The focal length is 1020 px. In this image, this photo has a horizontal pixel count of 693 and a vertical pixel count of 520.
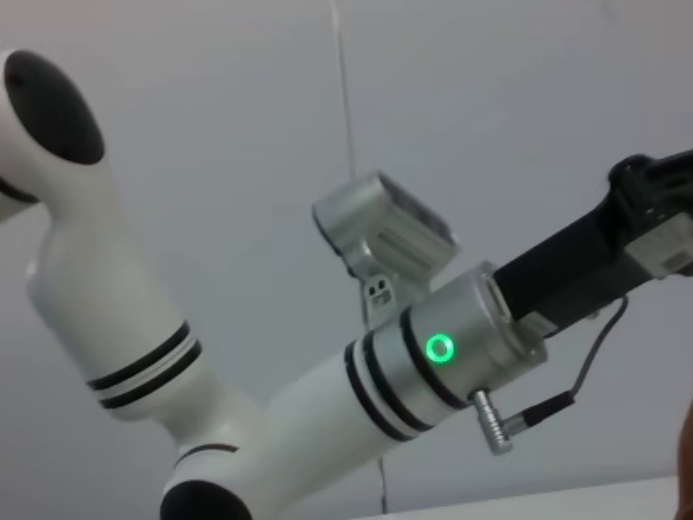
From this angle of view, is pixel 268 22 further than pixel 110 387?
Yes

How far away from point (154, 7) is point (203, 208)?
17.1cm

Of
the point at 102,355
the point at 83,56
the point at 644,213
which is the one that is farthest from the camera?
the point at 83,56

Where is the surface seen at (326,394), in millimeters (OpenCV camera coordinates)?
(-11, 71, 538)

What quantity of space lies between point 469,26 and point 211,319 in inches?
13.48

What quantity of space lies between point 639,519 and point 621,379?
0.526 feet

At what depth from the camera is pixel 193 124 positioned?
0.88 metres

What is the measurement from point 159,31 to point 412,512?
463mm

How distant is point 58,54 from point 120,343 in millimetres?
417

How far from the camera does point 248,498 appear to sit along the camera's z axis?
53.9cm

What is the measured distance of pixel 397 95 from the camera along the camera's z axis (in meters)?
0.90

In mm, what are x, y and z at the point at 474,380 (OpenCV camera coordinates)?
(65, 61, 514)

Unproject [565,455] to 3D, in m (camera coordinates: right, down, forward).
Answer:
(0.202, 0.180, 0.928)

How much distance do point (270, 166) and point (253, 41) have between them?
0.11 metres

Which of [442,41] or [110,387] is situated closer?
[110,387]

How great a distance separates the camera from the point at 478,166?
35.87 inches

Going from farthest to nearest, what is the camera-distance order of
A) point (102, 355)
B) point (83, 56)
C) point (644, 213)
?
point (83, 56)
point (102, 355)
point (644, 213)

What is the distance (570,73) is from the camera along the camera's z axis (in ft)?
3.00

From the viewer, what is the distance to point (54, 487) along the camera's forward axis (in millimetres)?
871

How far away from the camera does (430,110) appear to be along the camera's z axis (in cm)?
90.5

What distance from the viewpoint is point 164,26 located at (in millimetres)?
877

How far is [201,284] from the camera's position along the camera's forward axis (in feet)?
2.92
